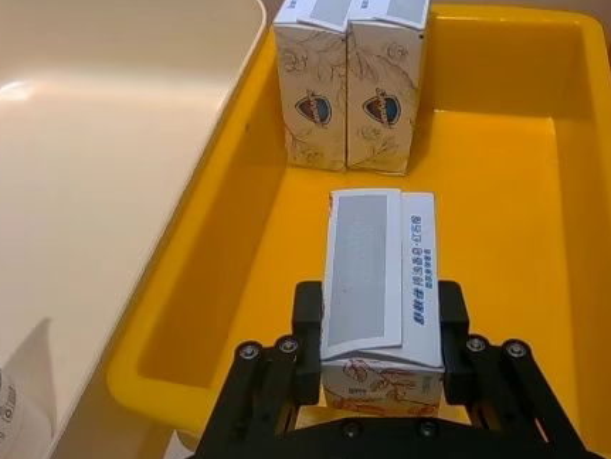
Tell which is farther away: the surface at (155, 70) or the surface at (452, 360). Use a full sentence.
Out of the surface at (155, 70) and the surface at (452, 360), the one further from the camera is the surface at (155, 70).
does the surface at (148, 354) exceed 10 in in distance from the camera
No
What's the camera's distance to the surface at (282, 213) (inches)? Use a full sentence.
The surface at (282, 213) appears at a camera distance of 12.4 in.
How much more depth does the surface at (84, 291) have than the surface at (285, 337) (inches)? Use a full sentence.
The camera's distance to the surface at (84, 291) is greater than its distance to the surface at (285, 337) by 6.1 in.
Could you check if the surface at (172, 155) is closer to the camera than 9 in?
No
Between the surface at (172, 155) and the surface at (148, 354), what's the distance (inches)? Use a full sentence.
The Euclidean distance from the surface at (172, 155) to the surface at (148, 354) measures 7.5 in.
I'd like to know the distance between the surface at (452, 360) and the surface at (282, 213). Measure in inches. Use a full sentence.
From the surface at (452, 360) to the surface at (282, 213) it is 7.1 in.
